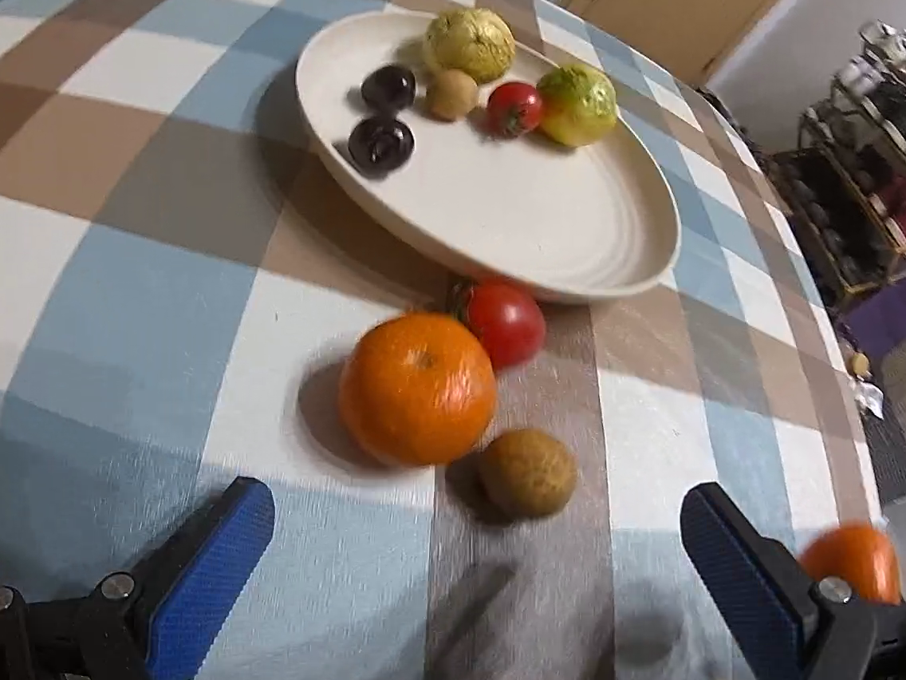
Tell me if the small brown fruit would slide into a 0.6 inches opening without touching the sides. -> nope
Quick one: depth of the small brown fruit? Round it. -> 6 inches
Which is further off, the red tomato or the cream plate? -> the cream plate
